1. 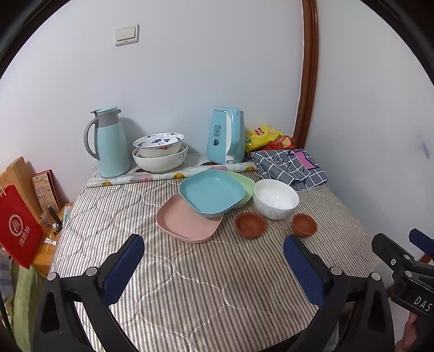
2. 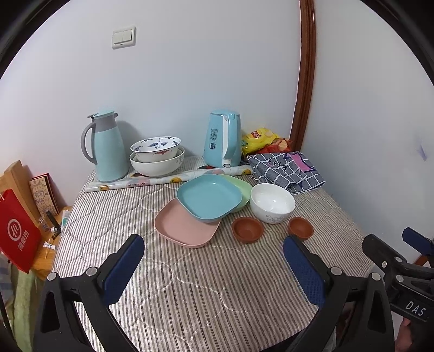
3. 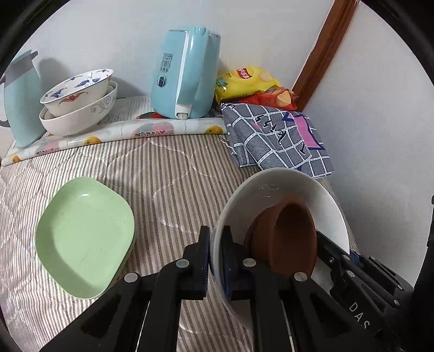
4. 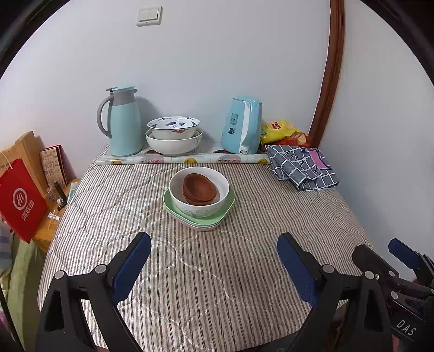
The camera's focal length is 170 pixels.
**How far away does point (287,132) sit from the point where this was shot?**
Approximately 59.5 cm.

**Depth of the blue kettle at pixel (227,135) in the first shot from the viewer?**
Approximately 53.5 cm.

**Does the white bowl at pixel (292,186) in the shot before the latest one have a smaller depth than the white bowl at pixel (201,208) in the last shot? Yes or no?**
Yes.

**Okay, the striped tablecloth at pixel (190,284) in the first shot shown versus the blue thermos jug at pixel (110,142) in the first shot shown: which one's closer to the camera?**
The striped tablecloth.

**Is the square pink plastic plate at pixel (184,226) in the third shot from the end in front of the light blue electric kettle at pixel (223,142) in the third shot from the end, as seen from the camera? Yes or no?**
Yes.

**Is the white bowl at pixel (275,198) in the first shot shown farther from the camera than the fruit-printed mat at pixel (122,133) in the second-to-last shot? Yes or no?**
Yes.

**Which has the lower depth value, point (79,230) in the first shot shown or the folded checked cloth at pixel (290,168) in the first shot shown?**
Point (79,230) in the first shot shown.

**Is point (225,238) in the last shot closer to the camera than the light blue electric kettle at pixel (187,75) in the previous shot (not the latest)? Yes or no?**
No.

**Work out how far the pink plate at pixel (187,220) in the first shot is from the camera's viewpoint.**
Approximately 37.8 cm.

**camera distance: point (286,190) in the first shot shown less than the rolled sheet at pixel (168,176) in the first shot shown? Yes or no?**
Yes.

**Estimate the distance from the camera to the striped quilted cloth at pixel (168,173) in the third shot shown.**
Approximately 26.2 cm.

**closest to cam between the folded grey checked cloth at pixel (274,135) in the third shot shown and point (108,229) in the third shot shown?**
Point (108,229) in the third shot shown.

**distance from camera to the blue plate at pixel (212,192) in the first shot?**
Approximately 41.6 cm.

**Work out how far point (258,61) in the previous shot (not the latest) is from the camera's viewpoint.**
Approximately 38.4 cm.

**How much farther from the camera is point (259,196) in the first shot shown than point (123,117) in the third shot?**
11.9 cm.

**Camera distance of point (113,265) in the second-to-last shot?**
Approximately 15.7 cm.

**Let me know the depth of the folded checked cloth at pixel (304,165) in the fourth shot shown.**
Approximately 52.4 cm.

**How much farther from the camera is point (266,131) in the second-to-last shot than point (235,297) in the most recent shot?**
7.8 cm.

